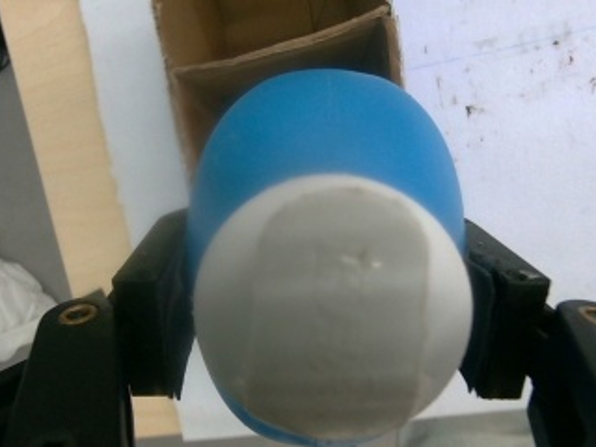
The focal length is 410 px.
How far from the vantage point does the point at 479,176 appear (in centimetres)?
33.2

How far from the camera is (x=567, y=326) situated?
71mm

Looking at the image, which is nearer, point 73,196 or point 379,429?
point 379,429

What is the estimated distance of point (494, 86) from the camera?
32.1cm

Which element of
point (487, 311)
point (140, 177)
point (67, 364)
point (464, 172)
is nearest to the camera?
point (67, 364)

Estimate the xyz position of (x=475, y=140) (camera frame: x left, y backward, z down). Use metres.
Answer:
(-0.140, -0.328, -0.065)

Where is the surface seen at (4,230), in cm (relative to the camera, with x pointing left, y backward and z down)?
(81.8, -106.9, 1.8)

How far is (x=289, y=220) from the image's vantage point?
65 millimetres

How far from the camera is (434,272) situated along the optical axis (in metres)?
0.07

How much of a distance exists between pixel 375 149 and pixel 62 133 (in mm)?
384

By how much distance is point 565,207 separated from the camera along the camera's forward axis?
33.1cm

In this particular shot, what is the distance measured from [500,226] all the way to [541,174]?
0.05m

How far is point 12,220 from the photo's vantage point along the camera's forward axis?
1064 millimetres

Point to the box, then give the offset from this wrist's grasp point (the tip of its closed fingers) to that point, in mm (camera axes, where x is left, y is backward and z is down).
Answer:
(287, 56), offset (7, -66, -82)

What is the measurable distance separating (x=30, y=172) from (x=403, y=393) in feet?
4.05

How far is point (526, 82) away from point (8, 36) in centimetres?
45.6

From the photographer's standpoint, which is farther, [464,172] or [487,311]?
[464,172]

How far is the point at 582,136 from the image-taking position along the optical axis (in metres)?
0.32
